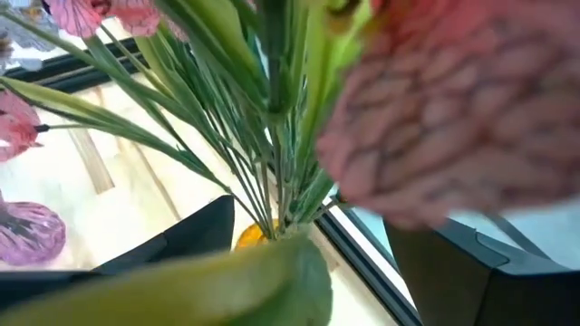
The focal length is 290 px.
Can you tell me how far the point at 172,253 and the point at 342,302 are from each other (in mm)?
308

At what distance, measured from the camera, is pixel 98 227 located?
1.134 ft

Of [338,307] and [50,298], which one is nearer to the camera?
[50,298]

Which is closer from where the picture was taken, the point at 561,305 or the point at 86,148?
the point at 561,305

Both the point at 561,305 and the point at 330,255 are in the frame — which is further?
the point at 330,255

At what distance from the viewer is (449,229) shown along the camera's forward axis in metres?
0.077

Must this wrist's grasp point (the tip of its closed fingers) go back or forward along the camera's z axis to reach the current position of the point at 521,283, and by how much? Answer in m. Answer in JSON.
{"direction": "back", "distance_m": 0.057}

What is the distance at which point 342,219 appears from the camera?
374 millimetres

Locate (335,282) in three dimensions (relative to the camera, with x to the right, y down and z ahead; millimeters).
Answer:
(54, 141, 338)

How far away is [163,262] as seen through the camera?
6.0cm

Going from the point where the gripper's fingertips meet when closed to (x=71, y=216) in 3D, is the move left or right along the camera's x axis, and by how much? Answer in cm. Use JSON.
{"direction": "left", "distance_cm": 27.2}

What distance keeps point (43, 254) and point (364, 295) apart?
0.349 meters

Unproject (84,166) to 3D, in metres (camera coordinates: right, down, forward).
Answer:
(-0.274, 0.008, 0.391)

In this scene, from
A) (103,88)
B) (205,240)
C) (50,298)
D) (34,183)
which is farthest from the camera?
(103,88)

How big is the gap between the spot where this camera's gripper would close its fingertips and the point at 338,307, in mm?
260

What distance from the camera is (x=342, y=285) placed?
336 millimetres

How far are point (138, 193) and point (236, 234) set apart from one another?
0.460 feet

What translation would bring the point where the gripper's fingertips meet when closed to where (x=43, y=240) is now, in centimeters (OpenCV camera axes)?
(-26.0, 6.3, 18.6)

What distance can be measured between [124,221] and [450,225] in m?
0.371

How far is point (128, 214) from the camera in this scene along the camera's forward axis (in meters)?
0.360

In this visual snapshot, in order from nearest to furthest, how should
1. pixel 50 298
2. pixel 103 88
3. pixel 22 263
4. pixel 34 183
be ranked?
pixel 50 298, pixel 22 263, pixel 34 183, pixel 103 88

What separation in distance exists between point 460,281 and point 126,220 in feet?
1.229

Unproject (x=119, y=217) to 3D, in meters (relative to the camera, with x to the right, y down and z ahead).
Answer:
(-0.206, 0.070, 0.356)

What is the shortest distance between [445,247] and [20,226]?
0.364 metres

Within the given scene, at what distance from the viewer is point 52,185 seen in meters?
0.370

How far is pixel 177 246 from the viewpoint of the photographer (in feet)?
0.217

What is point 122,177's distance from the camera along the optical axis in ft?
1.271
